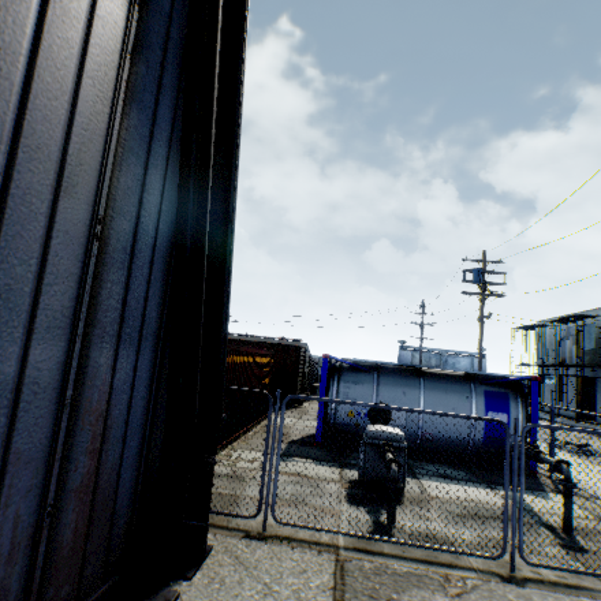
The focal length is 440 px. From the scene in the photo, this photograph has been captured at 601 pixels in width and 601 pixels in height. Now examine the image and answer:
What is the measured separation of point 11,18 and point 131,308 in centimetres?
200

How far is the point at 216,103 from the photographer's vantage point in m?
4.58

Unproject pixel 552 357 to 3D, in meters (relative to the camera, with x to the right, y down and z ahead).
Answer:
(26.73, 5.98, 47.76)

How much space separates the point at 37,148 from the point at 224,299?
270cm

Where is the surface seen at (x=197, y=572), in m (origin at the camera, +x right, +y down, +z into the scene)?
(-1.07, 2.80, 4.53)

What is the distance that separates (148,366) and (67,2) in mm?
2682

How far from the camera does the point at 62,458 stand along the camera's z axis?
272 cm

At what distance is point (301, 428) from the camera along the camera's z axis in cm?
1793

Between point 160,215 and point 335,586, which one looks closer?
point 160,215

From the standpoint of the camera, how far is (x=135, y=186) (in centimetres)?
331

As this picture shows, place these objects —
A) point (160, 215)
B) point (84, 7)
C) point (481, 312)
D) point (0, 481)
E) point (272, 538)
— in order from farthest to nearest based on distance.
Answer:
point (481, 312), point (272, 538), point (160, 215), point (84, 7), point (0, 481)

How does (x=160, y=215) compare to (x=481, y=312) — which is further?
(x=481, y=312)

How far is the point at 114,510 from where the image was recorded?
345 centimetres

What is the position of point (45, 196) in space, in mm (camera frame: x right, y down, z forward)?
(-1405, -576, 2340)

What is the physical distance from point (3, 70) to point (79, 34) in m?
0.71

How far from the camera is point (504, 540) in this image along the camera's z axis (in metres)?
6.75

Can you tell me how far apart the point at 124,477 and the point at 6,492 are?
1.39 meters

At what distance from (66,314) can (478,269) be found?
24794 mm

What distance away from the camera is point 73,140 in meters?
2.52

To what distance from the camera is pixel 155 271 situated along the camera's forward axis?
12.4 feet

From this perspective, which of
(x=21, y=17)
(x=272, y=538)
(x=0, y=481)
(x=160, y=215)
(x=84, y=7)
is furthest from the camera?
(x=272, y=538)

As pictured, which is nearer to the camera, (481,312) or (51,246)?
(51,246)

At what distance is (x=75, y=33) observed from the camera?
2.45 meters
